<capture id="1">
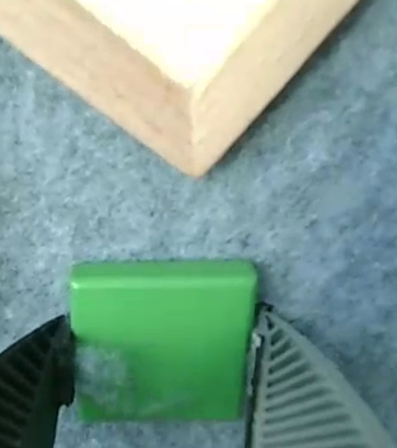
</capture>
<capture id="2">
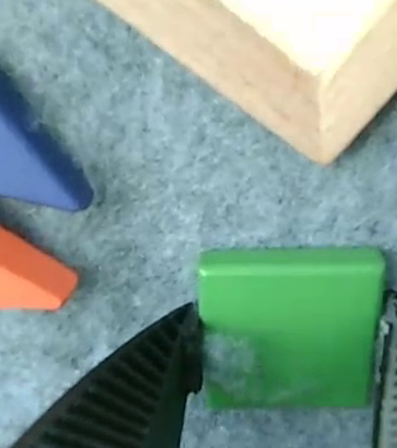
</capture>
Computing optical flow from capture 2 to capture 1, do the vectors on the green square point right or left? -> left
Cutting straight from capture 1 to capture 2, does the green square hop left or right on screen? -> right
